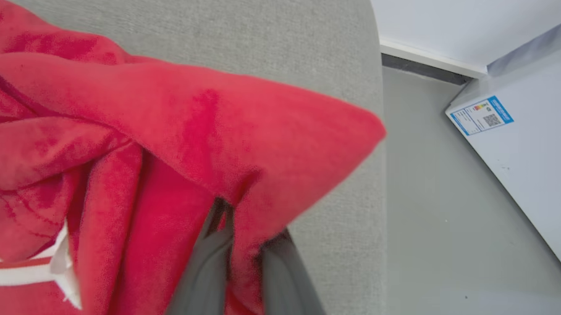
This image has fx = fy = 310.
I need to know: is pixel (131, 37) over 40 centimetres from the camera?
No.

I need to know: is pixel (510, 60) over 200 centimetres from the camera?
No.

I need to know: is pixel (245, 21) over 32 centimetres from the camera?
No.

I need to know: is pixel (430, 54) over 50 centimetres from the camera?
Yes.

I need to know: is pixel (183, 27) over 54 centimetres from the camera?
No.

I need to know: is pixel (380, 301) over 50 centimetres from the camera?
No.

